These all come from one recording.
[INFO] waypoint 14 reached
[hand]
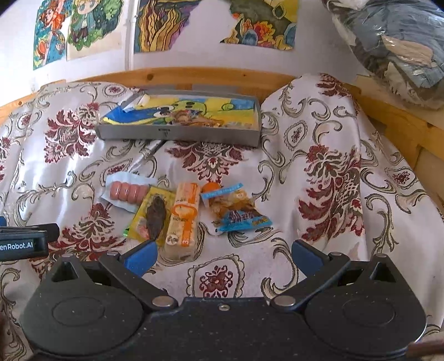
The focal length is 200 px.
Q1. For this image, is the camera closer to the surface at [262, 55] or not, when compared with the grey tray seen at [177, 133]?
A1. No

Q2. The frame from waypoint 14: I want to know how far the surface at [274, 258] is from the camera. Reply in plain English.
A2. That's 220 millimeters.

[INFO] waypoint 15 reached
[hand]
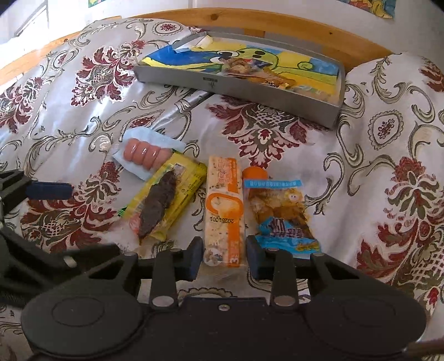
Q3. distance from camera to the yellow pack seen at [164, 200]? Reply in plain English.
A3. Somewhere near 206 millimeters.

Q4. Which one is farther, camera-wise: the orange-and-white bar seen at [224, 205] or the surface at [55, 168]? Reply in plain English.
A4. The surface at [55, 168] is the farther one.

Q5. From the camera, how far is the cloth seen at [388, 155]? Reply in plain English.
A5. About 176 millimeters.

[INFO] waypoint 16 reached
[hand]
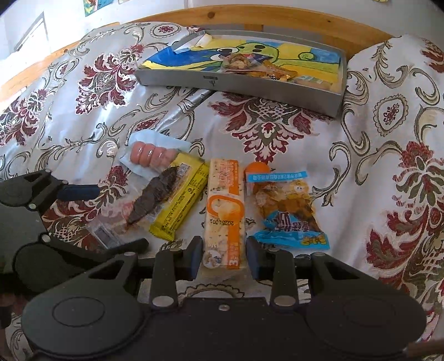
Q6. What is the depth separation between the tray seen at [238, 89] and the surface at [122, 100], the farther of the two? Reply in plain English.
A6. It's 69 millimeters farther away.

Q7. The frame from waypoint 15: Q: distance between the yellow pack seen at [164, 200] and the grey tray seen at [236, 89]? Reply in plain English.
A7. About 181 millimeters, straight-line.

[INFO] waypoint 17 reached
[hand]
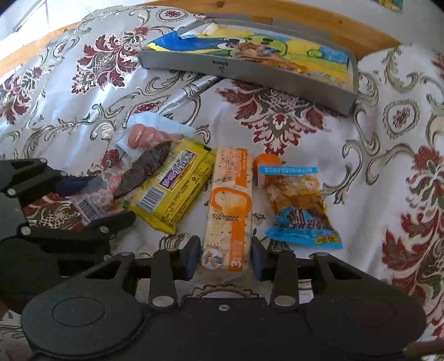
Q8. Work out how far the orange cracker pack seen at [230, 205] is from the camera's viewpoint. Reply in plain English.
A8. 145 millimeters, roughly.

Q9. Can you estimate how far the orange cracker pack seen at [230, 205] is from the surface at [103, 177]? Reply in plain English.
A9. Around 130 millimeters, point to point.

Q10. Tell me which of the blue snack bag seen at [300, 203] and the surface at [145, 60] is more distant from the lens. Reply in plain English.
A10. The surface at [145, 60] is further.

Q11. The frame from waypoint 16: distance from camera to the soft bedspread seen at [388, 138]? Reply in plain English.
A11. Depth: 176 millimeters.

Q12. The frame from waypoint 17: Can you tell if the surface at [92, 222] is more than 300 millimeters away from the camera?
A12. No

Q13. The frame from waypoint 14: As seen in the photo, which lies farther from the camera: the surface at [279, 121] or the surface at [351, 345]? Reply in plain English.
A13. The surface at [279, 121] is farther.

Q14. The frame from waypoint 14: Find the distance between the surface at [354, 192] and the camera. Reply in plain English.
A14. About 210 millimeters from the camera.

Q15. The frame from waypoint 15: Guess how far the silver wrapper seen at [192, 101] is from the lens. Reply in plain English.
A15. That's 288 millimeters.

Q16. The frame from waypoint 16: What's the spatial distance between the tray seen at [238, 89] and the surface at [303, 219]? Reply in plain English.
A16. Around 199 millimeters, point to point.

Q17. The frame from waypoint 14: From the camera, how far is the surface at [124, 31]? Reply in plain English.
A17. Around 490 millimeters.

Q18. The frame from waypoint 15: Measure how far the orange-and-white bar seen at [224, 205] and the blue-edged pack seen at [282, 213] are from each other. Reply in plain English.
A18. It comes to 70 millimeters.

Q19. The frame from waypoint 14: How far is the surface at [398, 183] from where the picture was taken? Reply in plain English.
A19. I'd say 239 millimeters.

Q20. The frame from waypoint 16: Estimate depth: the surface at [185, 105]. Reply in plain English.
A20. 286 millimeters, roughly.

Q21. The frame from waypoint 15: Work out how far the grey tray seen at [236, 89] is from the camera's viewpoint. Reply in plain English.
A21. Maybe 265 millimeters.

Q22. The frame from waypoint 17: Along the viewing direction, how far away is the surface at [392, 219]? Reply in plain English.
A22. About 134 millimeters from the camera.

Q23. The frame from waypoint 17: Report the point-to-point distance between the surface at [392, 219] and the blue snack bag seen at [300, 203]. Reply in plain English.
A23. Around 90 millimeters.

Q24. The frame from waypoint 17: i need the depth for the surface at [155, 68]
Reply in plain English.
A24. About 315 millimeters.

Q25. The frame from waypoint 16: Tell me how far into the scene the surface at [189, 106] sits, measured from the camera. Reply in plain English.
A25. It's about 285 millimeters away.

